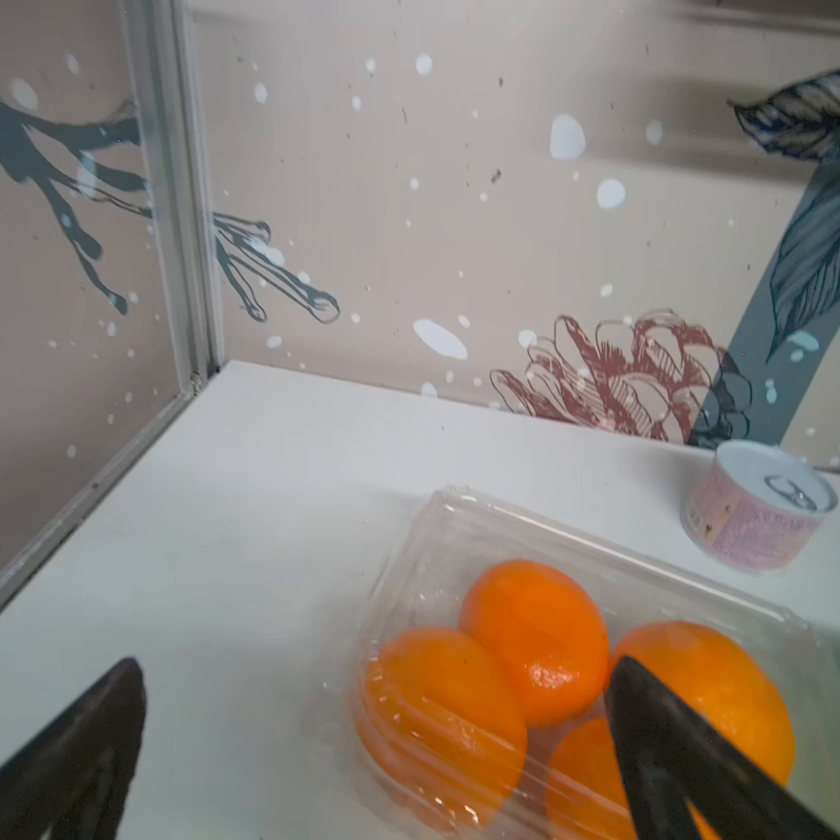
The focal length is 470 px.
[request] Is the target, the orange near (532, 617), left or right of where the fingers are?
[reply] right
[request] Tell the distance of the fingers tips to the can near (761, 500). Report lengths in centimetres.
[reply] 35.4 cm
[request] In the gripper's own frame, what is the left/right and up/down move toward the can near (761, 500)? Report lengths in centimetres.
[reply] right 26.8 cm / down 11.1 cm
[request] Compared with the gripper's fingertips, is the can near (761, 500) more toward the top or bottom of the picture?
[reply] top
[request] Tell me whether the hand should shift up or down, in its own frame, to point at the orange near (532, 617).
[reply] down
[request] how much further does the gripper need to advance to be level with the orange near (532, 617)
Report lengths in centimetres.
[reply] 10.2 cm
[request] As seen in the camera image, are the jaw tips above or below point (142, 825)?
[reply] above
